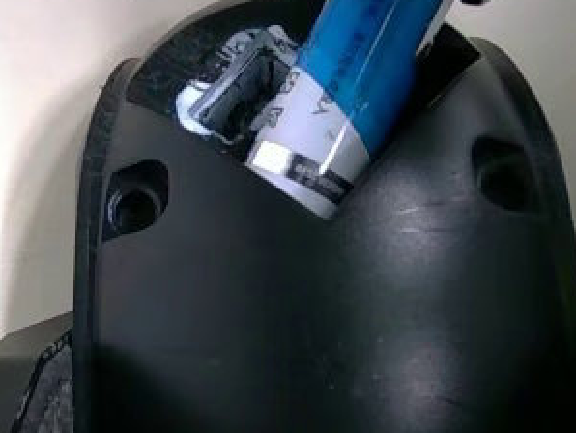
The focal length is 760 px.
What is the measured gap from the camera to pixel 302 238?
3.26 inches

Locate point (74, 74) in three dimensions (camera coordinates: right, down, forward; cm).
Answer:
(-3.4, -2.2, 12.0)

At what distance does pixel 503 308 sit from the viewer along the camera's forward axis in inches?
3.22

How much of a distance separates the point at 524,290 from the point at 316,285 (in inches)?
0.88

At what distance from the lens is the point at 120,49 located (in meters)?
0.121

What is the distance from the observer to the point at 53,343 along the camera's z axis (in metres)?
0.079

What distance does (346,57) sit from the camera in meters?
0.087

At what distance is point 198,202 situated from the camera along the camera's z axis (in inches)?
3.32

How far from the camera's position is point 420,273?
0.083 meters

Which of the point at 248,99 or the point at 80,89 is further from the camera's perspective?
the point at 80,89

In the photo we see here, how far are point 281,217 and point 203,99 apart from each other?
0.016m

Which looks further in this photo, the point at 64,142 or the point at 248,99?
the point at 64,142

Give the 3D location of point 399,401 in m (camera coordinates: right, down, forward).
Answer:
(0.012, 0.019, 0.079)

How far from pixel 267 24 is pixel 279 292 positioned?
31mm

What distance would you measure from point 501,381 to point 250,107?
0.040 meters

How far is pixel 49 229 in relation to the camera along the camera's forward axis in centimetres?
11.1

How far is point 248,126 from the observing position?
0.086 m

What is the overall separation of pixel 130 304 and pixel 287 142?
2.5cm

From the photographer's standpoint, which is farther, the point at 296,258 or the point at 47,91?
the point at 47,91

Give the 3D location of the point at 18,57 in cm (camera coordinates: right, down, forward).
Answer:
(-4.3, -2.5, 12.0)
